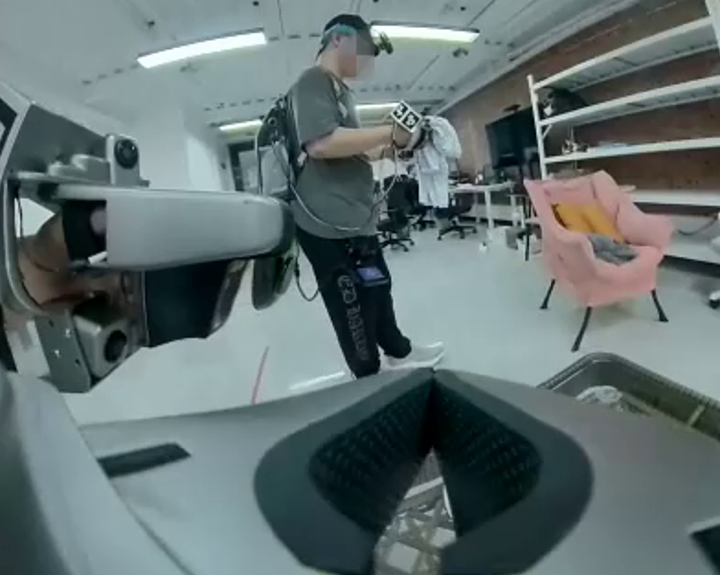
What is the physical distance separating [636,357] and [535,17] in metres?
3.687

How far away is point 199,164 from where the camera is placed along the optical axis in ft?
13.576

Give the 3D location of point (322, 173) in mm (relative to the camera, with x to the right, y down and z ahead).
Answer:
(-126, -341, 816)

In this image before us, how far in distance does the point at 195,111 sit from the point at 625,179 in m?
6.071

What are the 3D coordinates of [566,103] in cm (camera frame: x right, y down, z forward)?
(188.5, -169.3, 173.6)

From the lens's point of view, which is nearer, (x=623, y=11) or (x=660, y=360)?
(x=660, y=360)

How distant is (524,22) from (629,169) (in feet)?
7.584

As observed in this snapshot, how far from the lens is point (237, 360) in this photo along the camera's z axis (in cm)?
167.8

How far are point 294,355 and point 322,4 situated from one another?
3.065 metres

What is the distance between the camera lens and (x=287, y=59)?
2.947m

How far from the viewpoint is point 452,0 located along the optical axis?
6.054 ft

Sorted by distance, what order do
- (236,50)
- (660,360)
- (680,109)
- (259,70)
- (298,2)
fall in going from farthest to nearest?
(259,70)
(236,50)
(298,2)
(680,109)
(660,360)

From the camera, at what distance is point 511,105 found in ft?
8.847

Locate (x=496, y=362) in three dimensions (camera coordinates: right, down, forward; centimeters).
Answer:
(57.2, 34.9, 111.4)

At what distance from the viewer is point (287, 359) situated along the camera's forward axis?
156.8cm

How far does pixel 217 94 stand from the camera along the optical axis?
3.597 metres

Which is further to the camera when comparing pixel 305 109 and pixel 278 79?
pixel 278 79

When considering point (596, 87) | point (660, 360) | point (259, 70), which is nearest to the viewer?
point (660, 360)

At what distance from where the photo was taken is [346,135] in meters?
0.732

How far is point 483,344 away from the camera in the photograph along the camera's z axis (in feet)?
4.025

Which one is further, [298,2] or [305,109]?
[298,2]

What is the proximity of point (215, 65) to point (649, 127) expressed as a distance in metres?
4.807

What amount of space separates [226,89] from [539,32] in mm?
4447
